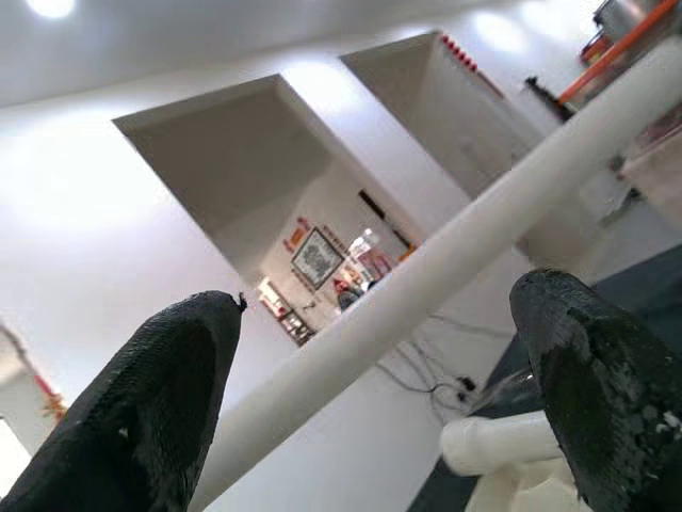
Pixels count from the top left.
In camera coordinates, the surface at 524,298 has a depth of 9.3 centimetres.
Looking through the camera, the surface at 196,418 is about 7.5 centimetres away.
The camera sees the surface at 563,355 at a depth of 7.6 centimetres.
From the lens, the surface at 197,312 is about 8.1 centimetres away.
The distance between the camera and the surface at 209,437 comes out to 8.3 centimetres.
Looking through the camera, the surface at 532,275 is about 9.4 centimetres away.
